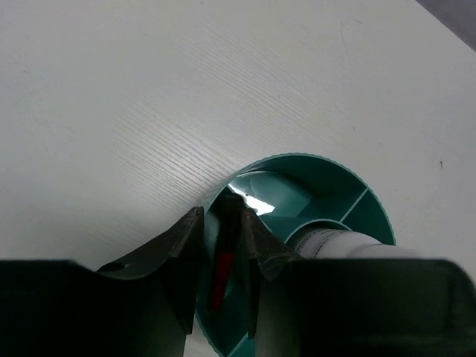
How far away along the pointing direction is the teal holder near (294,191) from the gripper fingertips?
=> Around 8.3 centimeters.
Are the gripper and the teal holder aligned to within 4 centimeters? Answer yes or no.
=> No.
